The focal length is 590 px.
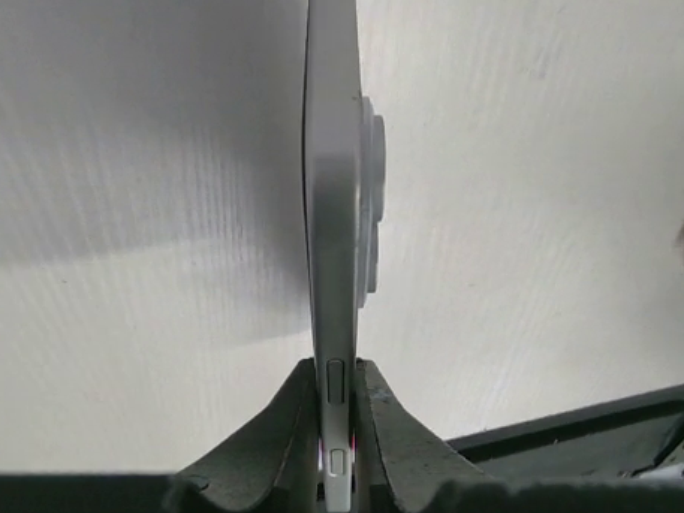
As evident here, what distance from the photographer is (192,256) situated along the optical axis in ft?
0.61

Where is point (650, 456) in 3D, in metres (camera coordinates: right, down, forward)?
(0.239, 0.155, 0.448)

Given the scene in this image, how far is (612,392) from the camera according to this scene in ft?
1.17

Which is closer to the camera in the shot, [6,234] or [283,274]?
[6,234]

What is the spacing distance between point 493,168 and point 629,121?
49mm

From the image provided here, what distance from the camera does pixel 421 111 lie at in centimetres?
17.4

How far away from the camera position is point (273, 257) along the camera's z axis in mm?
196

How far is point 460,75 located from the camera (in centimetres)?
16.9

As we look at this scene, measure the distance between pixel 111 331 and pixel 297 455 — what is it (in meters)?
0.13

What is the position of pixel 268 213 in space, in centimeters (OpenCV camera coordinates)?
(-2.3, -1.3, 18.3)

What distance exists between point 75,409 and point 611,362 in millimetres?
273

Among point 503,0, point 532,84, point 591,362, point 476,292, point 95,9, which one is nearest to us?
point 95,9

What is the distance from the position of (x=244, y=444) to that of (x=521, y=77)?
5.33 inches

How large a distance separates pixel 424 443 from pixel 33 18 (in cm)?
11.7

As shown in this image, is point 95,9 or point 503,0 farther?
point 503,0

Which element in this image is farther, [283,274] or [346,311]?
[283,274]

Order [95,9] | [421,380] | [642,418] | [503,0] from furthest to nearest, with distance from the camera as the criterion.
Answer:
[642,418] → [421,380] → [503,0] → [95,9]

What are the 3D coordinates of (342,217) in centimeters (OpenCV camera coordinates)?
(0.0, -0.6, 9.3)

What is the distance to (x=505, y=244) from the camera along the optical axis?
0.744ft

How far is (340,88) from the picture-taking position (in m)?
0.09

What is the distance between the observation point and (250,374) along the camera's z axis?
0.24m

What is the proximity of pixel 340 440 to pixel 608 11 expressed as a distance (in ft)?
0.45

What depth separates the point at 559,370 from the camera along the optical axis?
0.31m
